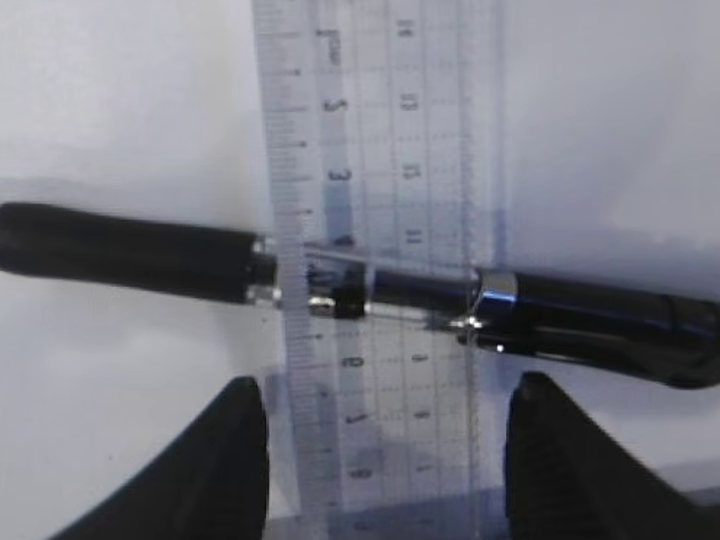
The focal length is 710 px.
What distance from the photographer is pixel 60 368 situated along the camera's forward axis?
128 mm

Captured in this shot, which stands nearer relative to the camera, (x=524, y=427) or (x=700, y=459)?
(x=524, y=427)

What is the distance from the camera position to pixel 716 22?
11.3 cm

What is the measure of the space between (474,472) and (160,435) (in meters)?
0.057

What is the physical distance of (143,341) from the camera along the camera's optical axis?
12.7 cm

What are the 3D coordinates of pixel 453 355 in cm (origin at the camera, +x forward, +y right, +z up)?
(12.1, 1.6, -1.5)

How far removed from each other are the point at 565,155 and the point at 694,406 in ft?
0.182

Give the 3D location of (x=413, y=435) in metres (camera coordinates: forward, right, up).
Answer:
(0.126, 0.009, -0.029)

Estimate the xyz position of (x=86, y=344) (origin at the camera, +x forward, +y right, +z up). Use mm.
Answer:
(127, -47, -13)

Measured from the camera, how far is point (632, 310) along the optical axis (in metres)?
0.118

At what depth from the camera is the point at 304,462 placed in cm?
12.8

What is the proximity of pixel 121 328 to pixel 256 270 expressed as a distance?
0.095ft

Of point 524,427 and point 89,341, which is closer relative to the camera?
point 524,427

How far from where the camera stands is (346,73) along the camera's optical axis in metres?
0.109

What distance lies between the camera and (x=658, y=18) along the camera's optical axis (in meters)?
0.113

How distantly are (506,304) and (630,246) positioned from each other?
27 mm

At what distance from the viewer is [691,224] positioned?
0.123 m

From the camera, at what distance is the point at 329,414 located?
4.89 inches

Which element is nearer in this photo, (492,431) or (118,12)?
(118,12)

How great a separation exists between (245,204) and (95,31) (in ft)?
0.114

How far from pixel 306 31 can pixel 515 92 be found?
3.6 centimetres
